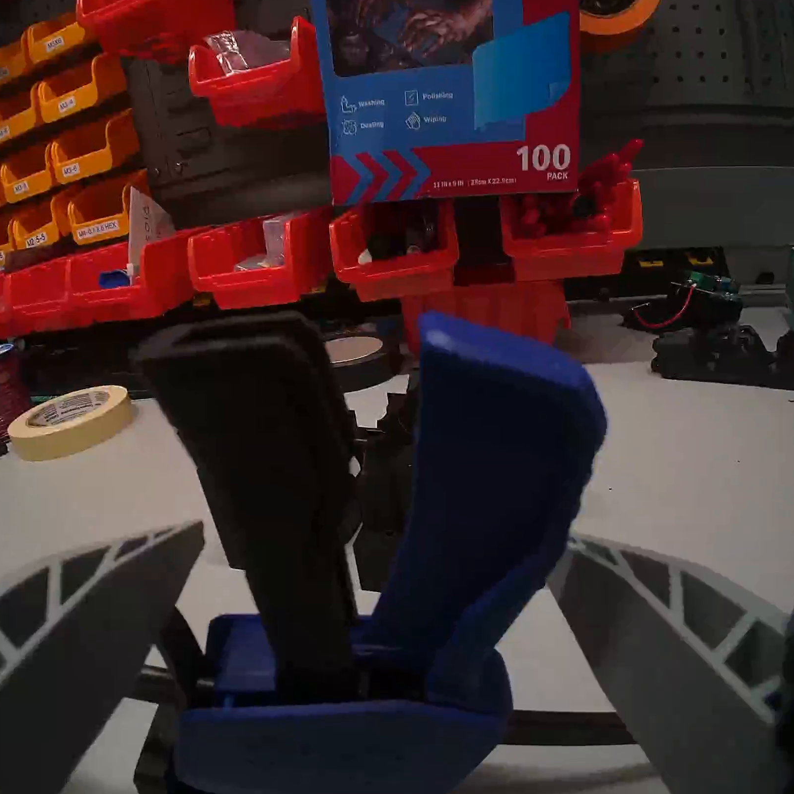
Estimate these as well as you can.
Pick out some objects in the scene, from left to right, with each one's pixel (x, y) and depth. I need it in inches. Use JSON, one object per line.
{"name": "red plastic bin", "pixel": [41, 298], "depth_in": 20.1}
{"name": "beige tape roll", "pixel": [65, 425], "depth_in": 15.8}
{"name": "red plastic bin", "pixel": [162, 282], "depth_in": 18.7}
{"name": "red plastic bin", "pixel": [214, 254], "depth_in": 18.0}
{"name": "black plastic part", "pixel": [258, 406], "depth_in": 2.8}
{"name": "red plastic bin", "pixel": [288, 92], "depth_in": 15.2}
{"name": "red plastic bin", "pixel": [424, 273], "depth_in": 15.6}
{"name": "red plastic bin", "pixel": [535, 309], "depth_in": 16.7}
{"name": "red plastic bin", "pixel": [585, 253], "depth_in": 13.9}

